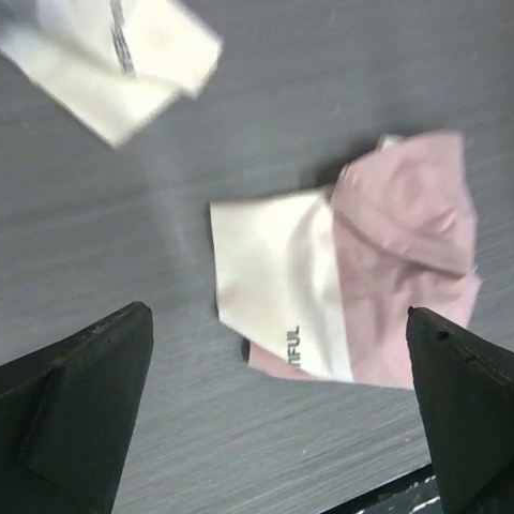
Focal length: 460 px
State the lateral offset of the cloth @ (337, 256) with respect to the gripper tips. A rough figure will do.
right: 3 centimeters
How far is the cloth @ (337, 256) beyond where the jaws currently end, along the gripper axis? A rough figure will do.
about 9 centimeters
